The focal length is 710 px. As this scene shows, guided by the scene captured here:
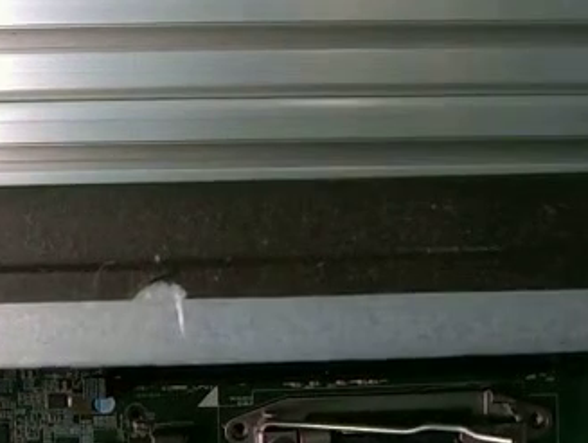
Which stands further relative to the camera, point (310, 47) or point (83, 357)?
point (310, 47)

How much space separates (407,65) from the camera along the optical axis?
9.74 inches

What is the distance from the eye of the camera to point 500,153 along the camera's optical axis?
0.250m

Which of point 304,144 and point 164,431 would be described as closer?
point 164,431

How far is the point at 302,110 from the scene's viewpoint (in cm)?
24.5

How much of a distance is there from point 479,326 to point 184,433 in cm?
16.2

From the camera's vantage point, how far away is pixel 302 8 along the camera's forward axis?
243 mm

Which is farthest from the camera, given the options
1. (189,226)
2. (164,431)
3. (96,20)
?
(96,20)

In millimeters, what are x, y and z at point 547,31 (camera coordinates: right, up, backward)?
(87, 66, -250)

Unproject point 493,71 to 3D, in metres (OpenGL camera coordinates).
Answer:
(0.069, 0.052, -0.250)

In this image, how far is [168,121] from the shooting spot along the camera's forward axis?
9.51 inches

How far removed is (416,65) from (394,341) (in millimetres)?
188

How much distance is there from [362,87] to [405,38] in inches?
0.88

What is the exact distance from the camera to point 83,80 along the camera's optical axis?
238mm

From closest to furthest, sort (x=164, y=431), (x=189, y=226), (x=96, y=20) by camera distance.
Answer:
(x=189, y=226) < (x=164, y=431) < (x=96, y=20)

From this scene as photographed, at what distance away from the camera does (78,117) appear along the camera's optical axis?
0.785ft

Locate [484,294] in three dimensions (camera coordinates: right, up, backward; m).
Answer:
(0.019, -0.007, -0.074)

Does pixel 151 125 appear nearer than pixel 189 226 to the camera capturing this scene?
No

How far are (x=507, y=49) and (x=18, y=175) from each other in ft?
0.572

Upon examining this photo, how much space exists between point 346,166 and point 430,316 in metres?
0.174

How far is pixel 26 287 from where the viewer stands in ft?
0.229

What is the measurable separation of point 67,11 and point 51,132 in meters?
0.041

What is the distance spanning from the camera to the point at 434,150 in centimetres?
24.9
